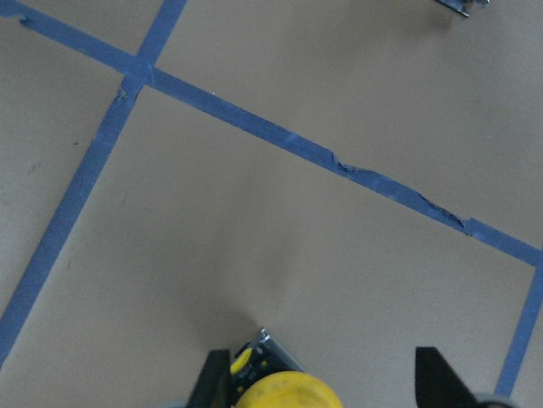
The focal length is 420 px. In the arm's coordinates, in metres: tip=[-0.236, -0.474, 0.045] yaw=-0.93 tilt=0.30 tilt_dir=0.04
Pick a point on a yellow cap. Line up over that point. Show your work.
Yellow cap: pixel (287, 402)
Where the gripper would land: (298, 346)
Error right in the image ≈ -0.015 m
Error up in the image ≈ -0.007 m
Image right, in the arm's axes = (cos(yaw), sin(yaw)) = (cos(-0.93), sin(-0.93)) = (0.598, -0.802)
Image up, in the arm's axes = (-sin(yaw), cos(yaw)) = (0.802, 0.598)
Move = error right * image right + error up * image up = -0.015 * (0.598, -0.802) + (-0.007) * (0.802, 0.598) = (-0.015, 0.008) m
New position = tip + move = (-0.236, -0.474) + (-0.015, 0.008) = (-0.251, -0.466) m
Distance to move = sqrt((-0.015)^2 + 0.008^2) = 0.017 m
Lined up already (within 0.02 m)? 0.017 < 0.02, so yes
